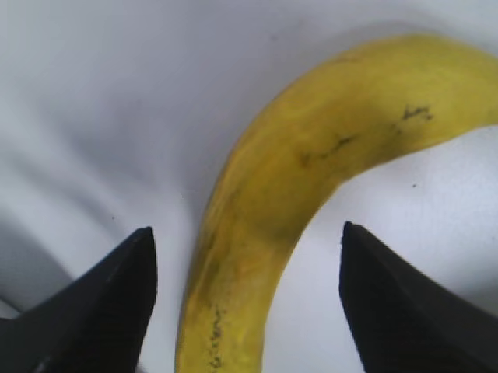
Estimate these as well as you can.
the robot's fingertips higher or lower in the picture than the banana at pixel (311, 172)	lower
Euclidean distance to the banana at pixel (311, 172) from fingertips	0.033 m
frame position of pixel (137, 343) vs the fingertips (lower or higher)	lower
